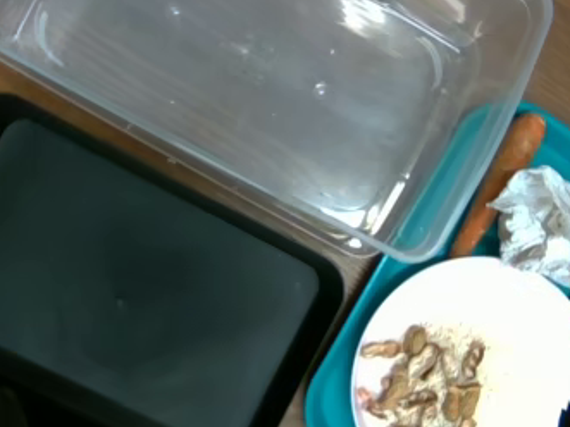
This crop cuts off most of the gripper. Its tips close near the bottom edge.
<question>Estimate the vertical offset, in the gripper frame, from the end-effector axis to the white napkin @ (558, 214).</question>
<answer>down by 94 mm</answer>
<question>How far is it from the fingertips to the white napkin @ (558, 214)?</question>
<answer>347 mm</answer>
